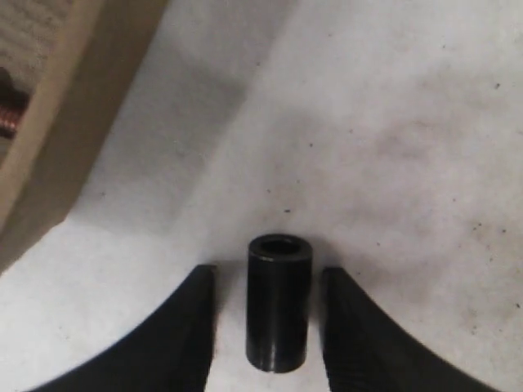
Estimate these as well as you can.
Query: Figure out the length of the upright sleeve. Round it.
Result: 0.04 m.
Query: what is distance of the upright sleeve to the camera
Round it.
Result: 0.11 m.
